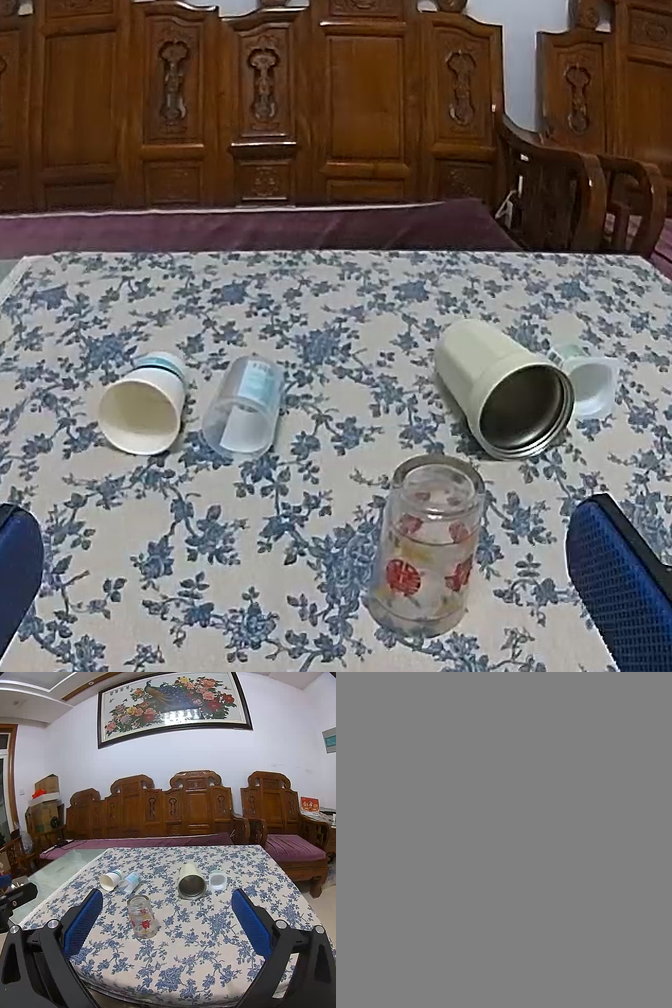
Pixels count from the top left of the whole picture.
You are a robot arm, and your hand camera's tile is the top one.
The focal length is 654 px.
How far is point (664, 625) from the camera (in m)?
0.075
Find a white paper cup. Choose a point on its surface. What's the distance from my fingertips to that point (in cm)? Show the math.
Where the fingertips would meet: pixel (305, 491), depth: about 13.1 cm
White paper cup: pixel (145, 410), depth: about 52.2 cm
Forward = object depth - fingertip depth = 52.2 - 13.1 = 39.1 cm
Right of the fingertips: about -13.2 cm
Down from the fingertips: about 3.8 cm
Straight-line distance = sqrt(forward^2 + right^2 + down^2) = sqrt(39.1^2 + (-13.2)^2 + 3.8^2) = 41.4 cm
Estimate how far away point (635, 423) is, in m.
0.573
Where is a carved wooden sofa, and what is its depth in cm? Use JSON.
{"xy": [204, 131], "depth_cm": 152.8}
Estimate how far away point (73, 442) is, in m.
0.543
